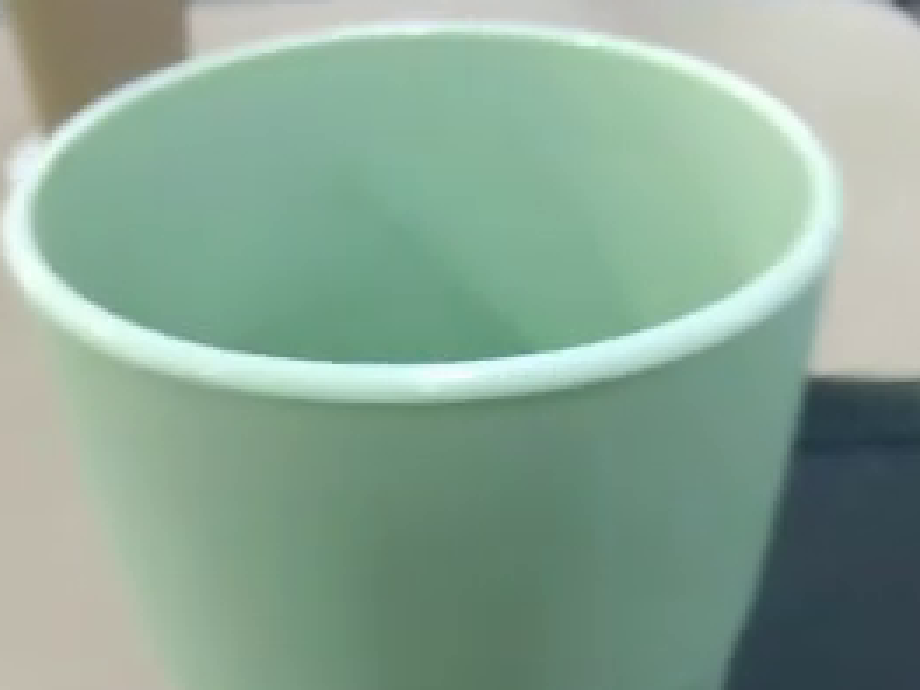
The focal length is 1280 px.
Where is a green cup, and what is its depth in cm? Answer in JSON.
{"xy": [432, 313], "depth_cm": 18.0}
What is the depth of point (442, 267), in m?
0.18
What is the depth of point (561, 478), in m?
0.10
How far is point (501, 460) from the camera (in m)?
0.10
